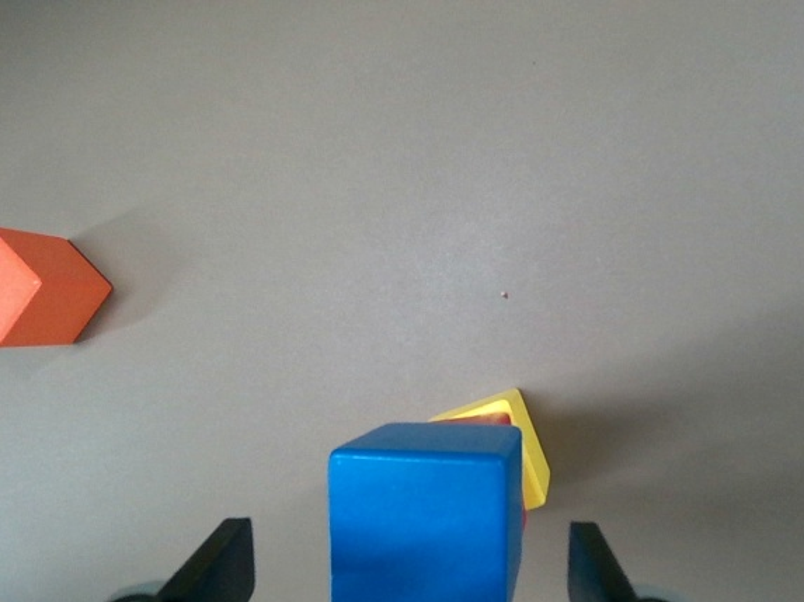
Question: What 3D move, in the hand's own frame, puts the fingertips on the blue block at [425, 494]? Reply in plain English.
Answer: Estimate: 4 millimetres right, 23 millimetres up and 24 millimetres back.

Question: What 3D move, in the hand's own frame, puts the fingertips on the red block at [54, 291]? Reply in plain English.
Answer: Estimate: 215 millimetres left, 70 millimetres up and 154 millimetres forward.

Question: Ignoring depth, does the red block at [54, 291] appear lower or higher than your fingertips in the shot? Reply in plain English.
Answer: In the shot, the red block at [54, 291] appears higher than the fingertips.

